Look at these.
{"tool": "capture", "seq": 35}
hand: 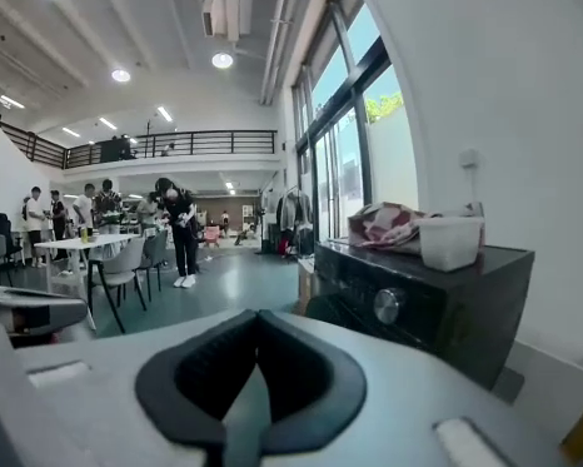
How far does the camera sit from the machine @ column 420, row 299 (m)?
It's about 0.27 m away.

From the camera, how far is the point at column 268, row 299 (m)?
That's 2.12 m.

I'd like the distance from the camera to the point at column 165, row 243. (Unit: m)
It's roughly 2.00 m from the lens.

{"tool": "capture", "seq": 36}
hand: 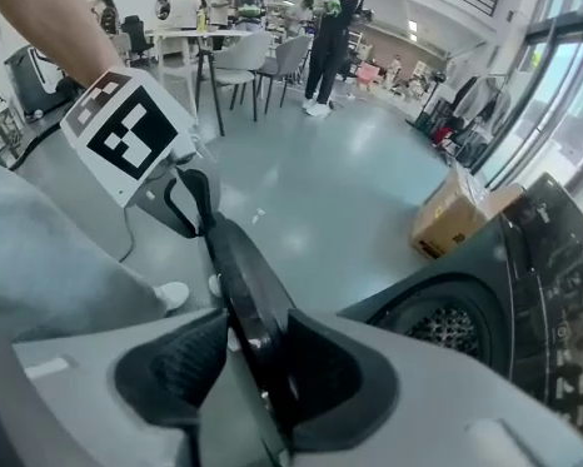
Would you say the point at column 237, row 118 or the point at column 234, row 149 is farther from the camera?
Looks like the point at column 237, row 118.

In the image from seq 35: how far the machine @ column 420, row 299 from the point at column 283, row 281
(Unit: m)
About 2.62 m.

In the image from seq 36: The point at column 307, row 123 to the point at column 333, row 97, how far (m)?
roughly 1.58 m

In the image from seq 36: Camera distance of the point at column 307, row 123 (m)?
I'd estimate 1.83 m.

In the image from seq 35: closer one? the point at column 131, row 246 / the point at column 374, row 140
I'd say the point at column 131, row 246.

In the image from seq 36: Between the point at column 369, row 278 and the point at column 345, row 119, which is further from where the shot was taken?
the point at column 345, row 119

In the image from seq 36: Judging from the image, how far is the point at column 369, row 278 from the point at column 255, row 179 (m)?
That's roughly 0.87 m.

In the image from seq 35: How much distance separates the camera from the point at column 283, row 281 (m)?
2.81 m from the camera.

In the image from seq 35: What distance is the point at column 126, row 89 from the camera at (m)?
3.52 m from the camera.

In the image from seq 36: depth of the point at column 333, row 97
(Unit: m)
Somewhere near 2.77 m.

